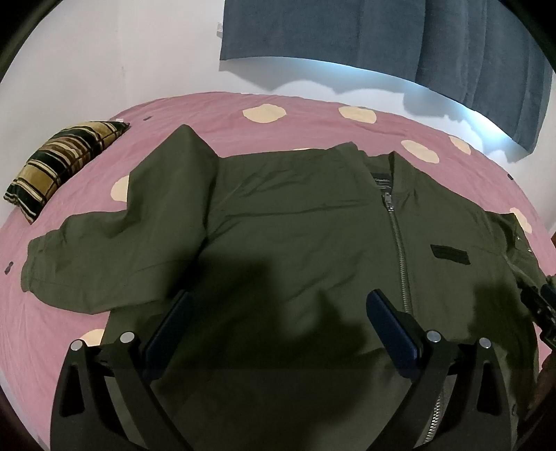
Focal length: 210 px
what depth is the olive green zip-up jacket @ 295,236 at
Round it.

21 centimetres

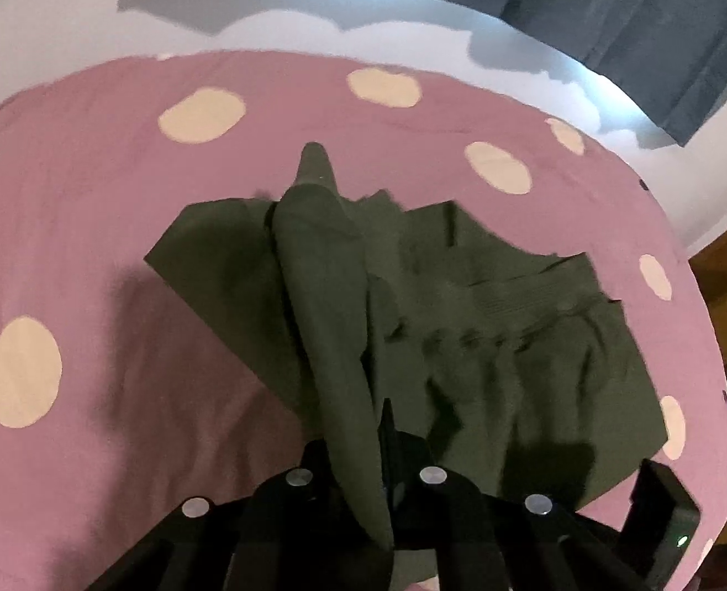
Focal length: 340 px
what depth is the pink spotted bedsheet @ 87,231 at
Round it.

23 centimetres

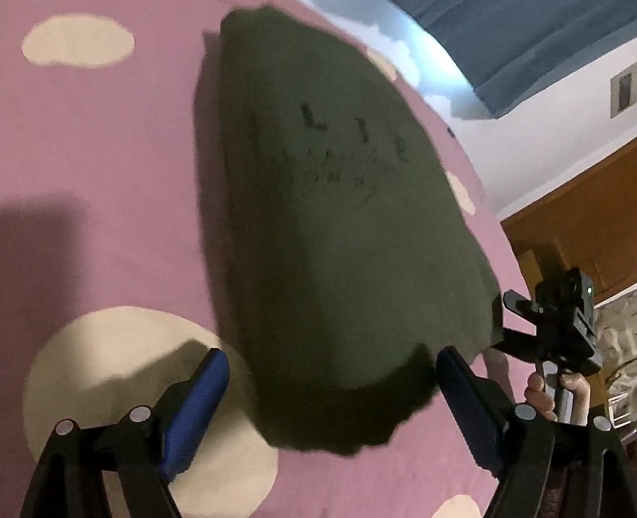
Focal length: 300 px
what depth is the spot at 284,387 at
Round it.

11 centimetres

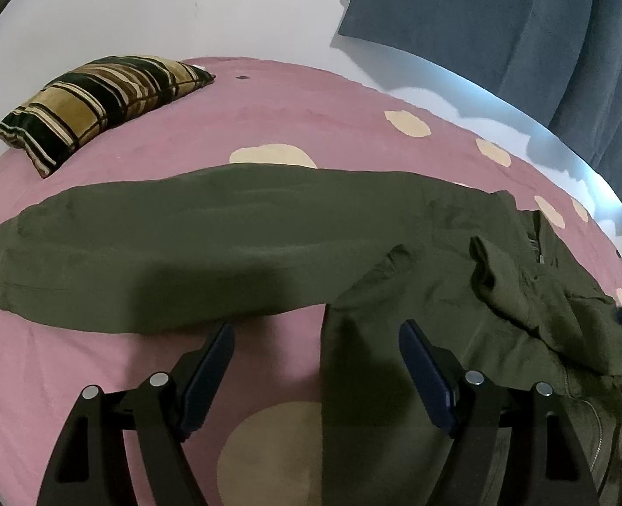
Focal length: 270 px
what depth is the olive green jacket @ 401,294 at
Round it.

18 centimetres

